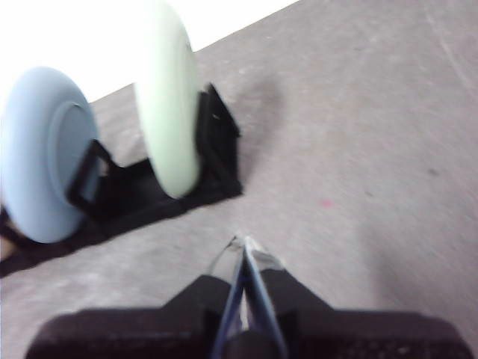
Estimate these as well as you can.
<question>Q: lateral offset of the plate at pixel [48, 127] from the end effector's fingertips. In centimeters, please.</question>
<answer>19.0 cm to the left to line up with the plate at pixel [48, 127].</answer>
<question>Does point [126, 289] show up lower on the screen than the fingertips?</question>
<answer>Yes.</answer>
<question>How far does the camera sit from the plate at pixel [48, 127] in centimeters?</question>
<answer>Around 32.9 cm.</answer>
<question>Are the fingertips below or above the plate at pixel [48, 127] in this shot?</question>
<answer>In the shot, the fingertips are below the plate at pixel [48, 127].</answer>
